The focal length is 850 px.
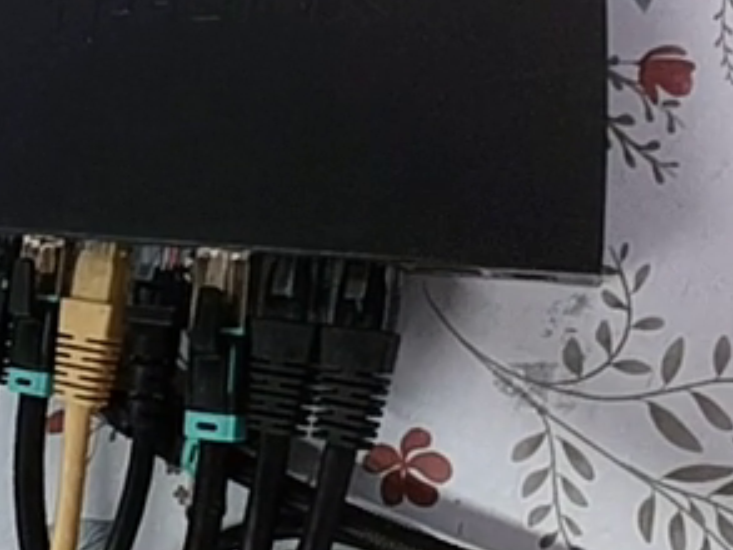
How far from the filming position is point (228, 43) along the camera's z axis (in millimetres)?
159

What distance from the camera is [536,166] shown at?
0.141 m

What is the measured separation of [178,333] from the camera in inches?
6.63

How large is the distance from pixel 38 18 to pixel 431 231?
0.100 m

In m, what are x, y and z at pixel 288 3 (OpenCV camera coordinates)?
(-0.014, -0.052, 0.157)

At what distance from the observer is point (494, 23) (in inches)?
5.72

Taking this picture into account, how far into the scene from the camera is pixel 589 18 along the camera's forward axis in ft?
0.462

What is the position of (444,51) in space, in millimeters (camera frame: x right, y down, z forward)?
(14, -39, 147)

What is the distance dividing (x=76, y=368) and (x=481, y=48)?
0.102 metres

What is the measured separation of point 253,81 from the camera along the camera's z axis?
0.157 meters

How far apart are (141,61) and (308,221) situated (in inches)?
1.98

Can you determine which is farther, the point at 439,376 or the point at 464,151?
the point at 439,376

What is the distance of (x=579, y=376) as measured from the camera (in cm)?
16.1

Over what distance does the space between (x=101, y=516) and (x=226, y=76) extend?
10.5 centimetres

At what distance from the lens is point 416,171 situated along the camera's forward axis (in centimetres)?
14.6

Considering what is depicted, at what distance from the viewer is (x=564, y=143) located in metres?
0.140

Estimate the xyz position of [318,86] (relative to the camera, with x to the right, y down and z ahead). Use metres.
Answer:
(-0.008, -0.034, 0.153)

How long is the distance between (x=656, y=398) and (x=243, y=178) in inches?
3.49

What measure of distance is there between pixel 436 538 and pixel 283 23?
0.102 metres

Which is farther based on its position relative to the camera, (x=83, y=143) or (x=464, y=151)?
(x=83, y=143)
